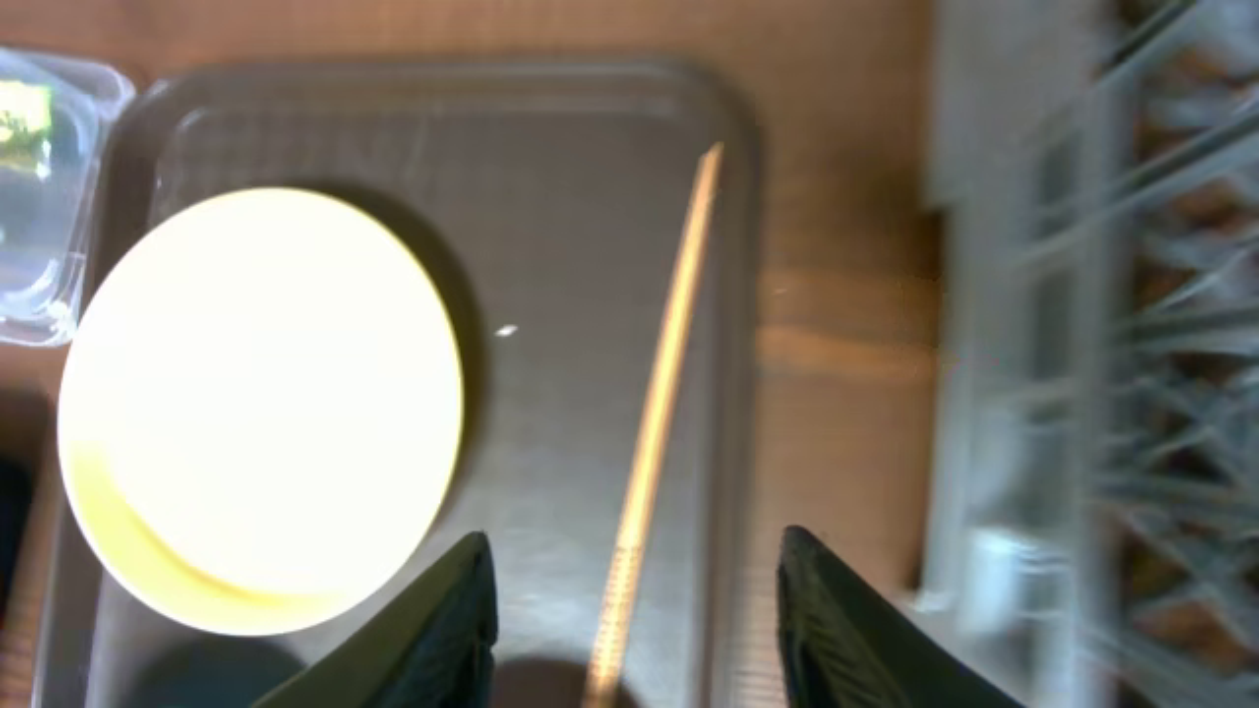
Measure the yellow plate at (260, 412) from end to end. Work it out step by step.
True size ≈ 18.6 cm
Opposite edges: (259, 189), (259, 634)
Apparent size = 634 - 189 = 445 px
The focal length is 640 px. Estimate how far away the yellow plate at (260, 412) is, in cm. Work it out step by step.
Depth = focal length · true size / apparent size = 640 · 18.6 / 445 = 26.8 cm
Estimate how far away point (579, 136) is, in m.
0.28
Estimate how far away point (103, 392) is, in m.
0.28
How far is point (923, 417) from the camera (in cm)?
25.1
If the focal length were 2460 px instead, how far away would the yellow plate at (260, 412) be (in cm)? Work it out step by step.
Depth = focal length · true size / apparent size = 2460 · 18.6 / 445 = 102.8 cm
